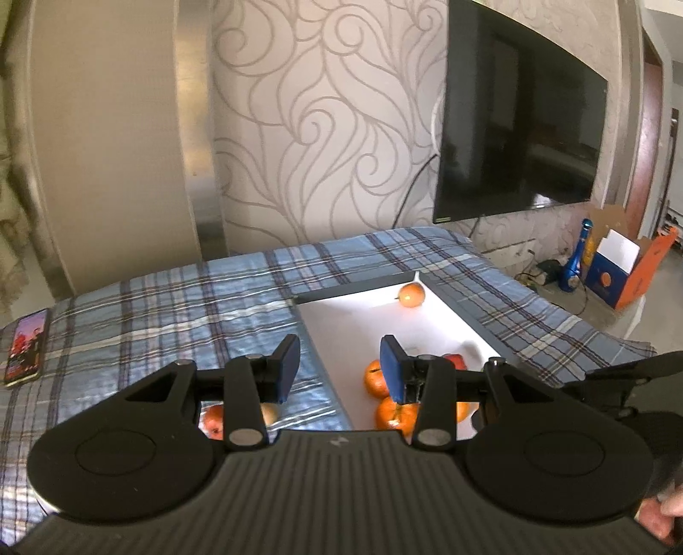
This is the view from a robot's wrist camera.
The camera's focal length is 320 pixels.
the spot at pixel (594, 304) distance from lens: 99.5 cm
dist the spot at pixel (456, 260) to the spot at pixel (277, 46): 49.7 cm
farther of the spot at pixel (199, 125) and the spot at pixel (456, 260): the spot at pixel (456, 260)
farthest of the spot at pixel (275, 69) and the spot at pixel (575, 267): the spot at pixel (575, 267)
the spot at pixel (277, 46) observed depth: 46.6 cm
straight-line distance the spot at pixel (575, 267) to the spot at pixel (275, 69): 124.0 cm
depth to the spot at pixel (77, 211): 40.4 cm
